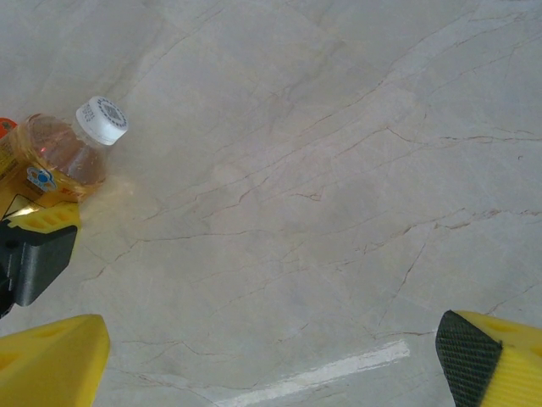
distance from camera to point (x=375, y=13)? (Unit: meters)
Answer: 0.217 meters
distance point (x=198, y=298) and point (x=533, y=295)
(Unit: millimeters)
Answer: 220 millimeters
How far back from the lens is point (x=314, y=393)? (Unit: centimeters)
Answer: 23.2 centimeters
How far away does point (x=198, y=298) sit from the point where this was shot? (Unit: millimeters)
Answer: 253 millimeters
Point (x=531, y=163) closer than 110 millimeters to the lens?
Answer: no
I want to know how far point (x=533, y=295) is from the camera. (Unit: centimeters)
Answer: 19.8 centimeters
